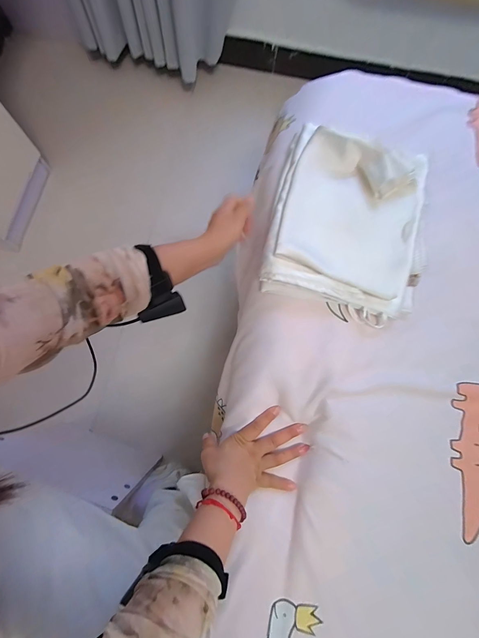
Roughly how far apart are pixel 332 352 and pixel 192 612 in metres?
0.328

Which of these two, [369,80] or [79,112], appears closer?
[369,80]

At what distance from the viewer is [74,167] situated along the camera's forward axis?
1.318m

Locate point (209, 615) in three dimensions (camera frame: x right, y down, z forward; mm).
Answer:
(-29, 280, 273)

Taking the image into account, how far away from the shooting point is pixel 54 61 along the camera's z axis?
3.492 feet

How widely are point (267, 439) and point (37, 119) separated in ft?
4.890

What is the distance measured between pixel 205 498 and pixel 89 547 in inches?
6.66

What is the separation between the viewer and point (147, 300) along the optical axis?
1.274 ft

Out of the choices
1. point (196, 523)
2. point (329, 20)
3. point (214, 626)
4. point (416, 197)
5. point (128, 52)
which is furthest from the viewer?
point (128, 52)

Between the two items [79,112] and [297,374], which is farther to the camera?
[79,112]

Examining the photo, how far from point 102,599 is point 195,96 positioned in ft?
4.920

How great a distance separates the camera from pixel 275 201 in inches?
18.93

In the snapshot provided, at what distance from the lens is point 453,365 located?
1.476 ft

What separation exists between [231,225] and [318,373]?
0.248 metres

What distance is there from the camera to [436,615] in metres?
0.566

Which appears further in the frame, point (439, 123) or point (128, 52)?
point (128, 52)

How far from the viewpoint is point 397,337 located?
17.66 inches

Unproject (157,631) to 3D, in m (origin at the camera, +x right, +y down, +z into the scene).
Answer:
(-0.068, 0.259, 0.238)

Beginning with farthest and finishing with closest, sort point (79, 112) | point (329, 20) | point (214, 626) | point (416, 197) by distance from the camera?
1. point (79, 112)
2. point (329, 20)
3. point (416, 197)
4. point (214, 626)

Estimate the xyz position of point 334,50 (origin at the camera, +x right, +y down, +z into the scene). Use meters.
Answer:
(0.332, -0.936, 1.039)

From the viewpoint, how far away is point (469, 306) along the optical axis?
0.470 metres

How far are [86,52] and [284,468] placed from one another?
146.9cm

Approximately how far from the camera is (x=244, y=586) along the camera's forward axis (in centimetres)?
38.4
